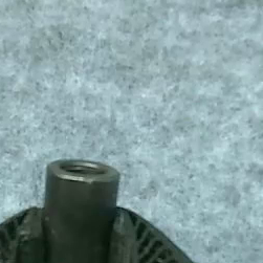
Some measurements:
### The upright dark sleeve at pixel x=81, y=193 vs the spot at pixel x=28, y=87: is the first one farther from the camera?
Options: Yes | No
No

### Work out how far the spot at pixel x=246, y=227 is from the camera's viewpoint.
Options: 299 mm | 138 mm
138 mm

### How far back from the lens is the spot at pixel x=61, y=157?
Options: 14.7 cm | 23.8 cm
14.7 cm

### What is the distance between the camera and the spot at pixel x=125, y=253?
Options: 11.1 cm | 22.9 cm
11.1 cm

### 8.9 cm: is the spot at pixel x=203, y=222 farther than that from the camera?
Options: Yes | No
Yes

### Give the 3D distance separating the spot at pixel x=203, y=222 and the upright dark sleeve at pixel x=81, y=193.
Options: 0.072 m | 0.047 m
0.047 m

